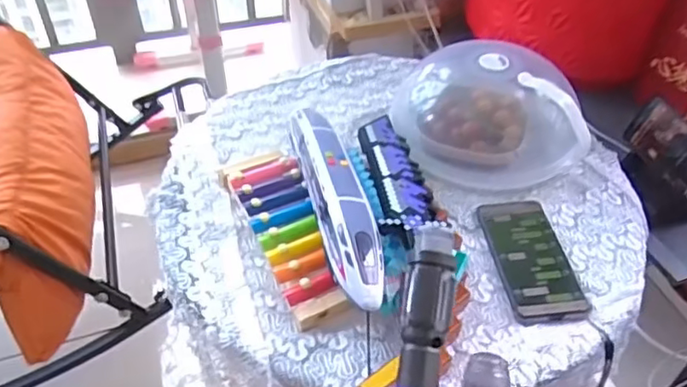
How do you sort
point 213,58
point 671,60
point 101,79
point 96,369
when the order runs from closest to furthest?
1. point 671,60
2. point 96,369
3. point 213,58
4. point 101,79

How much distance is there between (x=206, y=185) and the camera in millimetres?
674

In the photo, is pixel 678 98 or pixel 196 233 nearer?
pixel 196 233

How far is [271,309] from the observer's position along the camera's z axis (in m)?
0.576

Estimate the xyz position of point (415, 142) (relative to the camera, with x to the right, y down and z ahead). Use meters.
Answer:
(0.086, -0.060, 0.718)

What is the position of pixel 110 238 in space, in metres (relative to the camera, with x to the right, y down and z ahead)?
(-0.391, 0.075, 1.014)

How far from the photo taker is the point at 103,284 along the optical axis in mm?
916

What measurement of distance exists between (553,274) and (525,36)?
0.433 metres

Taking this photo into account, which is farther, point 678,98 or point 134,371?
point 134,371

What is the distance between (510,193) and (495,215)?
0.188 feet

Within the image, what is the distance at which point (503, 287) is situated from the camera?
59.9cm

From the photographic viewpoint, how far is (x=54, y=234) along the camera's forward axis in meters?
0.870

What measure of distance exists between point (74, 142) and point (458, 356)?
0.770m

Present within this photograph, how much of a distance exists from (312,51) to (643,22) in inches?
23.48

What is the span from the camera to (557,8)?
0.844 m

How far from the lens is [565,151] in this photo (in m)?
0.703

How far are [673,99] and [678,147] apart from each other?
0.513ft

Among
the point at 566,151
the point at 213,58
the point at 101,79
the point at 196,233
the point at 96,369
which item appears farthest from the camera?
the point at 101,79

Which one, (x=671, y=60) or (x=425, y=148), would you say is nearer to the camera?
(x=425, y=148)

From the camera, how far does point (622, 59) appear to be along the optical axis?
2.842 feet

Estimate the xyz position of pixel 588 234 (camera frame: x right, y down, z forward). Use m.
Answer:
(0.260, 0.044, 0.641)

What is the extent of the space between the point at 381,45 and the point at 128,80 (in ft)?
2.441

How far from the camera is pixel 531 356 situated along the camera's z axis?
0.538 metres
